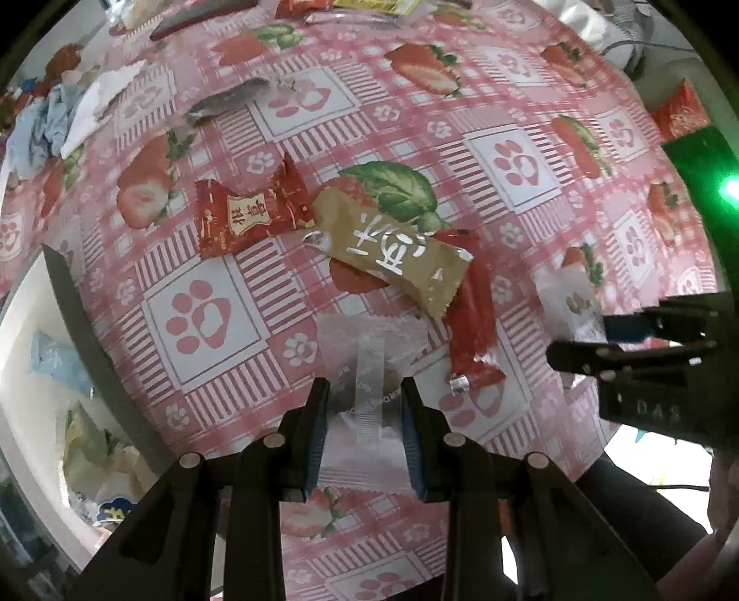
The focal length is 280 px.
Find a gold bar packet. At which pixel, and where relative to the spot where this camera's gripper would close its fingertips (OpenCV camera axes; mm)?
[393,249], offset (15, -68, 10)

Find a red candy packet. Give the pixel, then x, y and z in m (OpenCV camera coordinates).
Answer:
(249, 213), at (-0.058, -0.053, 0.132)

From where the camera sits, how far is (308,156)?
0.161 m

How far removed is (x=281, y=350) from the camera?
0.153m

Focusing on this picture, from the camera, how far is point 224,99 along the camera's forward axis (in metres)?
0.143

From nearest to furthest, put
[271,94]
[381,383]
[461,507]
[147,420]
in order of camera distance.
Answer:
1. [461,507]
2. [381,383]
3. [147,420]
4. [271,94]

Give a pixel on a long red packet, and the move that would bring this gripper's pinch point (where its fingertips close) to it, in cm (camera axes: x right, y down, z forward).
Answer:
[470,304], offset (5.8, -4.0, 1.5)

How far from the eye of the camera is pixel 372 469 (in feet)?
0.407

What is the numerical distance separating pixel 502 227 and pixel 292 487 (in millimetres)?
187

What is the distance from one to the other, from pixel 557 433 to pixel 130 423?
292mm

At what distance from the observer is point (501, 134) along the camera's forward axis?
6.93 inches

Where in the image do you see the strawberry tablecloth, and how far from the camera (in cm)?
[462, 93], 17.6 cm

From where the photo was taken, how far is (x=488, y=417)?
0.527 ft

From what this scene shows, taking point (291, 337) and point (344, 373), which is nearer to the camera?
point (344, 373)

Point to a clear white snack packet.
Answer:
(369,364)

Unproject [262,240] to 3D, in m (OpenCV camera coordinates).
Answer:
(-0.059, -0.044, 0.155)

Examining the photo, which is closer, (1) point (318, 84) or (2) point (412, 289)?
(2) point (412, 289)

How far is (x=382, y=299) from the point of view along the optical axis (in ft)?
0.524

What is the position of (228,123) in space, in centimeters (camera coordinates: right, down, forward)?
(-9.9, -14.2, 15.7)

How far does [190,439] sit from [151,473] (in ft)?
0.136

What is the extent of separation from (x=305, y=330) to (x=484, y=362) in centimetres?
10.3

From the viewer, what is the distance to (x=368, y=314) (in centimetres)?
15.9
